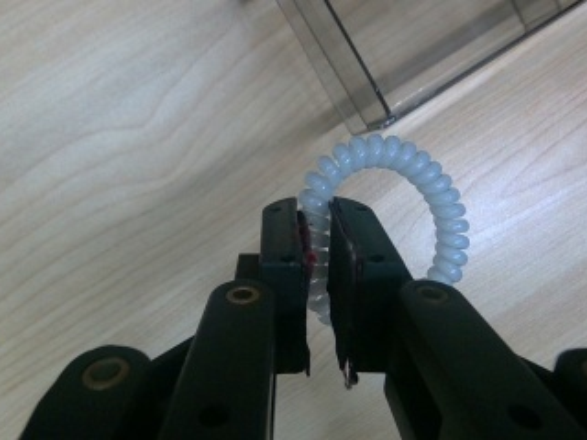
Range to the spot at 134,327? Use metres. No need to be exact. 0.18 m
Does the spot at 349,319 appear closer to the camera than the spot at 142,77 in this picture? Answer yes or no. yes
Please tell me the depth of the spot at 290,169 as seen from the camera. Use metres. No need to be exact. 0.18 m
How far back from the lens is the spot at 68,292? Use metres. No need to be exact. 0.18 m
